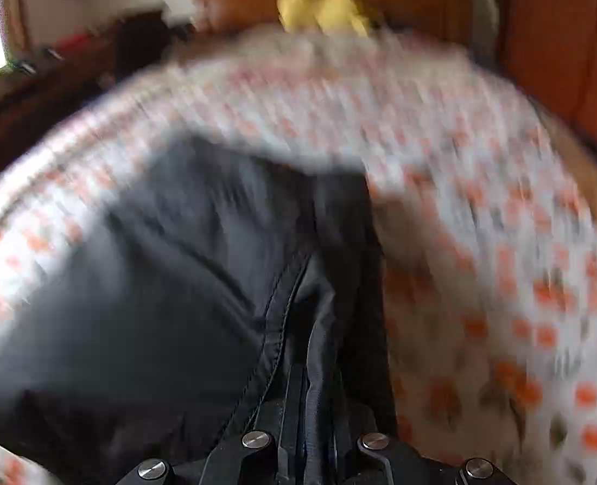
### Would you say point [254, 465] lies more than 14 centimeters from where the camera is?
no

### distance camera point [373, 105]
Looks like 66.3 centimeters.

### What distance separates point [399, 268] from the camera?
30.9 centimeters, roughly.

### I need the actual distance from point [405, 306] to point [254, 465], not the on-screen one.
approx 23.0 centimeters

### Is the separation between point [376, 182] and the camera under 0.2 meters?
no

